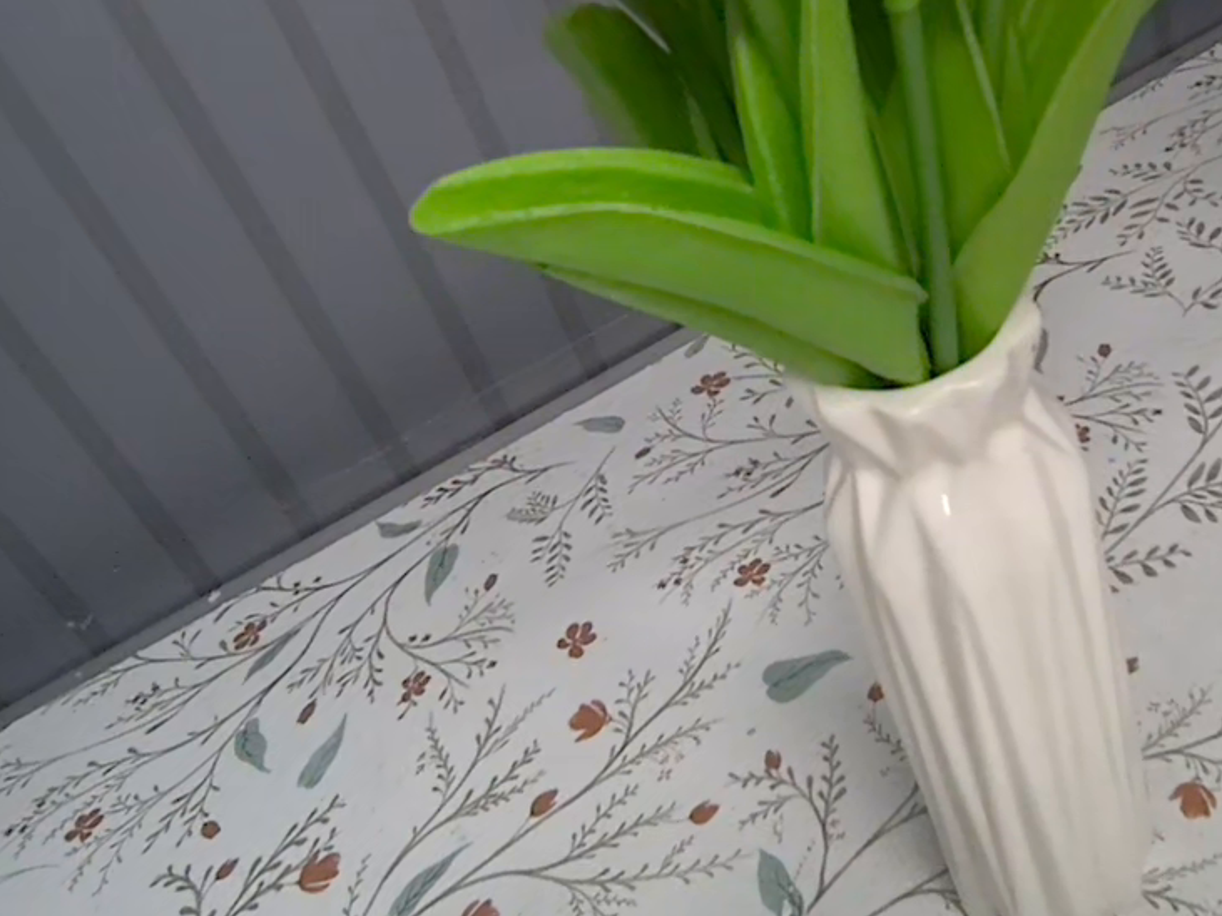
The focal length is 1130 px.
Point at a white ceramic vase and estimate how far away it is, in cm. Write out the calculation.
Pixel: (962, 522)
Edges: (882, 677), (1107, 606)
Apparent size = √((1107 − 882)² + (677 − 606)²) = 236 px
True size ≈ 5.1 cm
Depth = focal length × true size ÷ apparent size = 1130 × 5.1 ÷ 236 = 24.4 cm
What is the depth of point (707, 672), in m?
0.412
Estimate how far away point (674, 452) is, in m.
0.516
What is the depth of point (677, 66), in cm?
17.9
